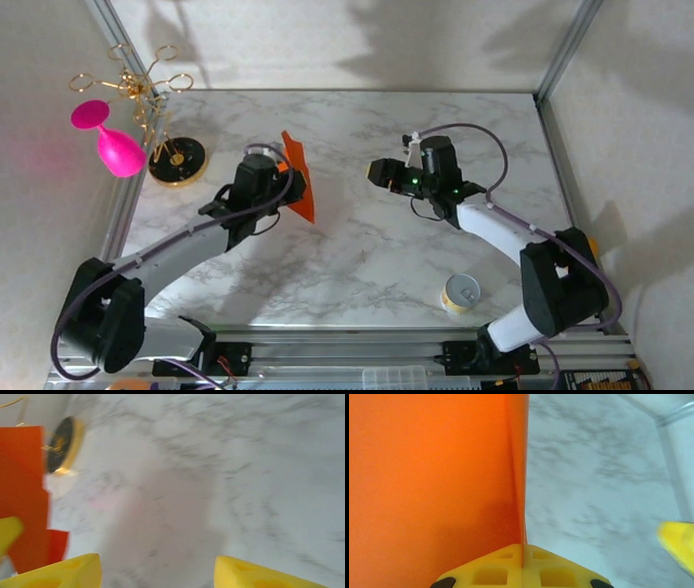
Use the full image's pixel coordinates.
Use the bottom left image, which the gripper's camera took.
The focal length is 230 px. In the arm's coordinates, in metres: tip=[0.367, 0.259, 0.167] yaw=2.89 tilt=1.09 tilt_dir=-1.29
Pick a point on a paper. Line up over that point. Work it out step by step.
Paper: at (13, 487)
Going straight down, the gripper lands at: (283, 577)
Offset right in the picture ≈ -0.158 m
Offset up in the picture ≈ 0.072 m
Picture right, in the arm's axes = (cos(yaw), sin(yaw)) = (cos(2.89), sin(2.89)) = (-0.969, 0.249)
Picture up, in the arm's axes = (-sin(yaw), cos(yaw)) = (-0.249, -0.969)
Move = offset right × picture right + offset up × picture up = -0.158 × (-0.969, 0.249) + 0.072 × (-0.249, -0.969) = (0.135, -0.109) m
New position = tip + move = (0.367, 0.259) + (0.135, -0.109) = (0.502, 0.150) m
Length of the move = √(0.135² + (-0.109)²) = 0.174 m
Lined up before moving (within 0.02 m)? 0.174 ≥ 0.02, so no
